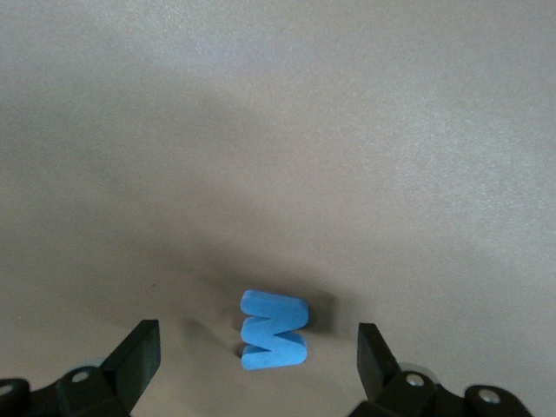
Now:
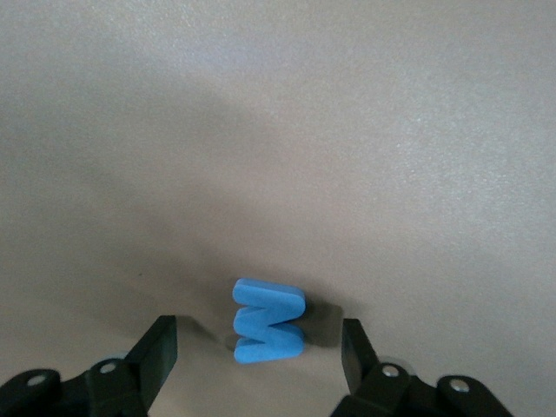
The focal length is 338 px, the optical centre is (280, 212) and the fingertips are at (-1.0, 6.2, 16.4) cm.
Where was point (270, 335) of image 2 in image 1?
[276, 343]
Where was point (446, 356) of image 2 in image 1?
[449, 353]
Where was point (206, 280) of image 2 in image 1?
[208, 280]
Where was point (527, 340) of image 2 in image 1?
[530, 340]
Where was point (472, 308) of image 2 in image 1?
[474, 308]
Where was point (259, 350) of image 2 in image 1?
[265, 357]
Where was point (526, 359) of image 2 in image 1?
[526, 358]
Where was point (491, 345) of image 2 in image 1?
[494, 343]
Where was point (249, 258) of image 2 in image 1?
[252, 258]
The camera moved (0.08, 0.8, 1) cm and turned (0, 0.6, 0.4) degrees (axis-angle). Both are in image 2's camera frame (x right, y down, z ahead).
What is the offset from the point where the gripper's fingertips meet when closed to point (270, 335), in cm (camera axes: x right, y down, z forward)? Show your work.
Same point in image 1: (276, 343)
Lens distortion: small
Without the rotation = (276, 343) rotated by (0, -0.6, -0.4) degrees = (273, 343)
Shift in y = 343 - 335 = 8 px, too small to triangulate
Estimated depth ~ 14.3 cm
Right of the camera = (x - centre x) * depth / focal length = (270 - 280) * 14.3 / 338 = -0.4 cm
Down from the camera = (y - centre y) * depth / focal length = (335 - 212) * 14.3 / 338 = 5.2 cm
From the fingertips = (right, down, depth) - fingertips = (-0.4, 5.2, 14.3) - (-1.0, 6.2, 16.4) = (0.6, -1.0, -2.1) cm
Between the fingers? maybe
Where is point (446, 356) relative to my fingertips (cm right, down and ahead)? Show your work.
Same point in image 1: (449, 353)
Lens distortion: small
Without the rotation = (449, 353) rotated by (0, -0.6, -0.4) degrees = (446, 351)
Shift in y = 351 - 356 = -5 px, too small to triangulate
Estimated depth ~ 15.6 cm
Right of the camera = (x - centre x) * depth / focal length = (446 - 280) * 15.6 / 338 = 7.7 cm
Down from the camera = (y - centre y) * depth / focal length = (356 - 212) * 15.6 / 338 = 6.6 cm
From the fingertips = (right, down, depth) - fingertips = (7.7, 6.6, 15.6) - (-1.0, 6.2, 16.4) = (8.7, 0.4, -0.8) cm
Between the fingers? no
